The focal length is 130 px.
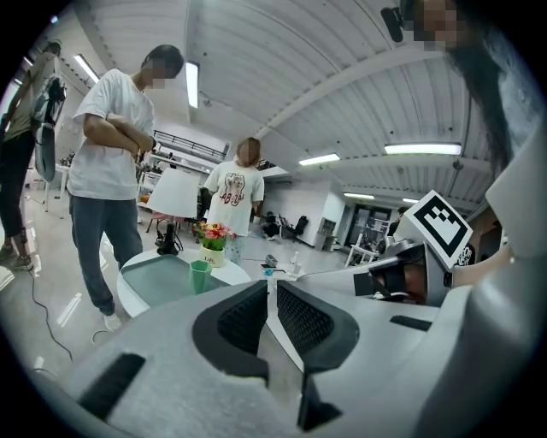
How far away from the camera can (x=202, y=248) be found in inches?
19.94

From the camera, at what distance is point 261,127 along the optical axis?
2.750 meters

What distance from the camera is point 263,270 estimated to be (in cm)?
111.4

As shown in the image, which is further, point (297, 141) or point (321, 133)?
point (297, 141)

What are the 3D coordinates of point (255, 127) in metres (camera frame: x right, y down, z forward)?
(-0.445, -2.268, 2.826)

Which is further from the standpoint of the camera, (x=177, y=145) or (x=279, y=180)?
(x=279, y=180)

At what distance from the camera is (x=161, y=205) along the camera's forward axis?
0.368m

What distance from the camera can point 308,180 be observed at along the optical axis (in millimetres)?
5211

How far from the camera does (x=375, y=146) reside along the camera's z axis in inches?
79.64

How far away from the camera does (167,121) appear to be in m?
2.554

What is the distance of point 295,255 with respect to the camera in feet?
3.891

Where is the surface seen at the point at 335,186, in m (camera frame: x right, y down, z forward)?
(2.387, -1.228, 4.655)

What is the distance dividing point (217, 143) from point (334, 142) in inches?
133.57

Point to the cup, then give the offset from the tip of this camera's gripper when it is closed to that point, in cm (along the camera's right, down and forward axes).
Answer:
(201, 275), offset (-20.9, 10.6, 20.4)

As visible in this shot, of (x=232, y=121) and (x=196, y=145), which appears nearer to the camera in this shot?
(x=232, y=121)

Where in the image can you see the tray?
(157, 281)

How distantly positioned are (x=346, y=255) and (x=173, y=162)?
6.597 m

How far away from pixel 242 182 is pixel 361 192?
4.671 metres

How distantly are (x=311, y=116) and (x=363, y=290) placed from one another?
2.790 meters
